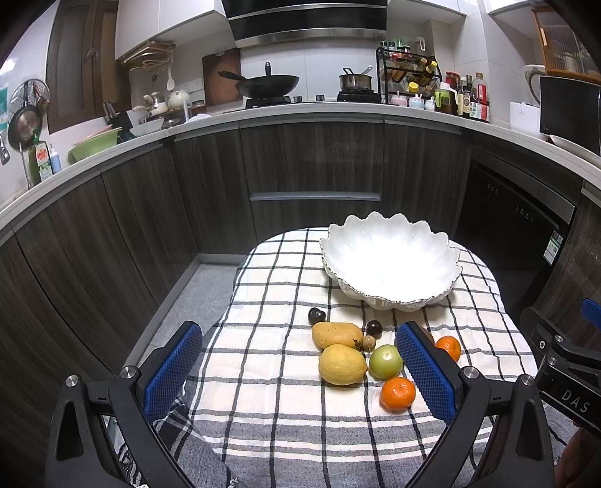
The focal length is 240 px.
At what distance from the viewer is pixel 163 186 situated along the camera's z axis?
3.153ft

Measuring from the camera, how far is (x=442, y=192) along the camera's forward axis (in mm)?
913

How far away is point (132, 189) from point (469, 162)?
140.7 centimetres

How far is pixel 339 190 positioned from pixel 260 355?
819 millimetres

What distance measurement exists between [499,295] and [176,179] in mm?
1340

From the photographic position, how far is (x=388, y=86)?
109.3 centimetres

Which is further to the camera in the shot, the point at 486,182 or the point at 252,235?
the point at 252,235

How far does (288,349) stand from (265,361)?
0.137ft

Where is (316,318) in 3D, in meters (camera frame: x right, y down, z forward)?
(0.025, 0.119, 0.365)

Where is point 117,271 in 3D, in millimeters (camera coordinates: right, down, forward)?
(-696, 93, 694)

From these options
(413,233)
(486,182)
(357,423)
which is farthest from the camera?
(486,182)

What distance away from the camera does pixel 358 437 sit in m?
0.206

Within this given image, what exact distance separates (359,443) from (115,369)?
3.013 feet

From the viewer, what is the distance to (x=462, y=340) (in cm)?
30.4

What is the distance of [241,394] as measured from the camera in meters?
0.268

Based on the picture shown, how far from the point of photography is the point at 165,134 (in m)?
0.895

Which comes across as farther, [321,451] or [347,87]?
[347,87]

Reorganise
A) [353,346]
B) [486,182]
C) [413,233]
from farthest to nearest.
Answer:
1. [486,182]
2. [413,233]
3. [353,346]

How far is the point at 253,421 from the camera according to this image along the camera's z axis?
232 mm

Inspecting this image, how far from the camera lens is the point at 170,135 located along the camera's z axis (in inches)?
35.96

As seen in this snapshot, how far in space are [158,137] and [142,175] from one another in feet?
0.649

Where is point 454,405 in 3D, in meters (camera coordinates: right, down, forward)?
(0.051, 0.052, 0.051)

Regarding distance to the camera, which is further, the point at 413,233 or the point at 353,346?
the point at 413,233
